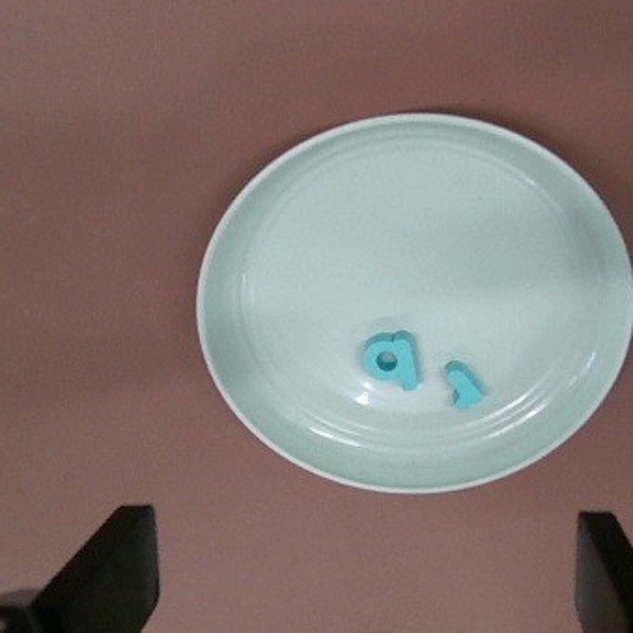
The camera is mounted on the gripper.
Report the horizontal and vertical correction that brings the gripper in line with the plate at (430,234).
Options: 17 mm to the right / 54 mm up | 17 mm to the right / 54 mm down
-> 17 mm to the right / 54 mm up
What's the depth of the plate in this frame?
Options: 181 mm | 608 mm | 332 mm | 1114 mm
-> 332 mm
